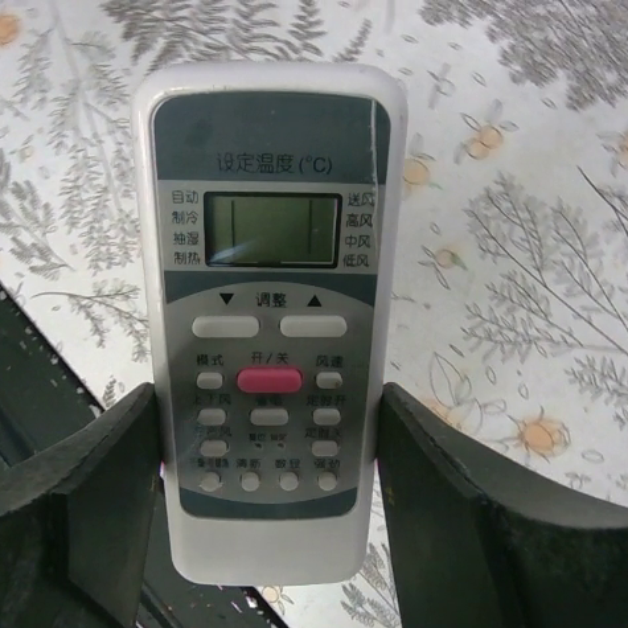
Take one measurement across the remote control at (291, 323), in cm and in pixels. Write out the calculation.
Real size ≈ 5.1 cm
Opposite edges: (151, 323), (385, 323)
Apparent size = 385 - 151 = 234 px
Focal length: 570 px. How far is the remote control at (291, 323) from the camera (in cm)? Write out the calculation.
Distance from the camera = focal length * real size / apparent size = 570 * 5.1 / 234 = 12.4 cm
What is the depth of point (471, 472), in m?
0.085
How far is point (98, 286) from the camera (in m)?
0.307
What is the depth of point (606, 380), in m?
0.248
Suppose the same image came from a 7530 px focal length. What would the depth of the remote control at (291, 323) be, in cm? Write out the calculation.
Distance from the camera = focal length * real size / apparent size = 7530 * 5.1 / 234 = 164.1 cm
